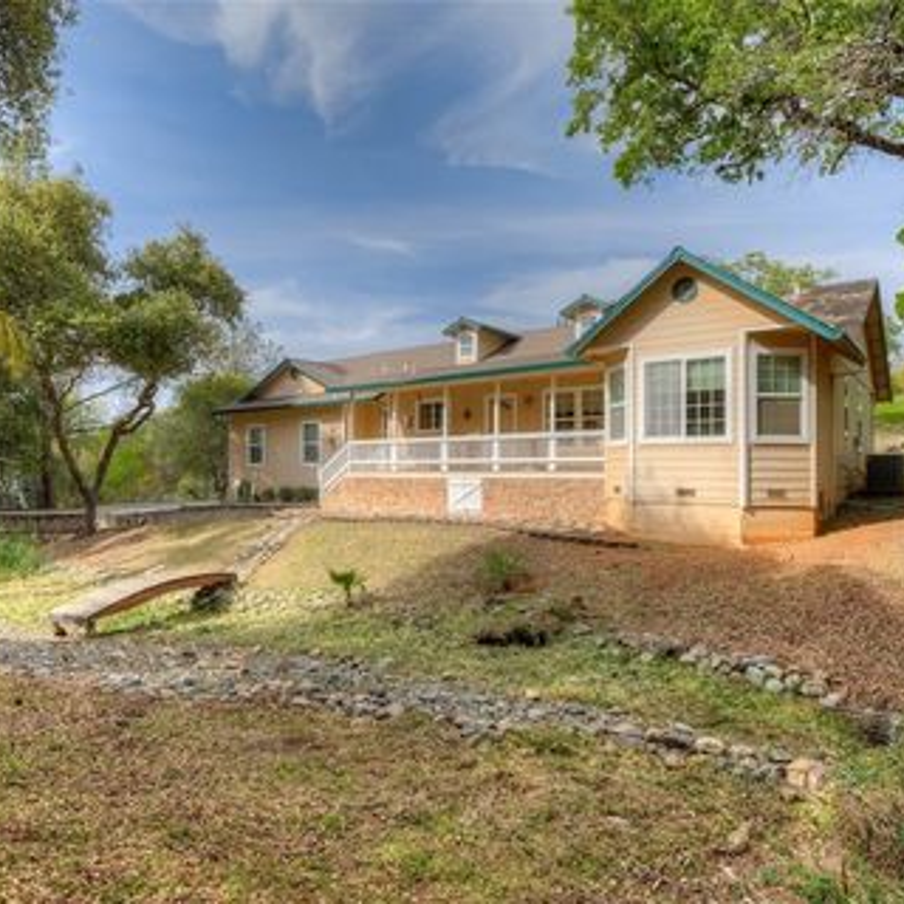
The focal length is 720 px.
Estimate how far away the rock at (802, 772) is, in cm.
497.5
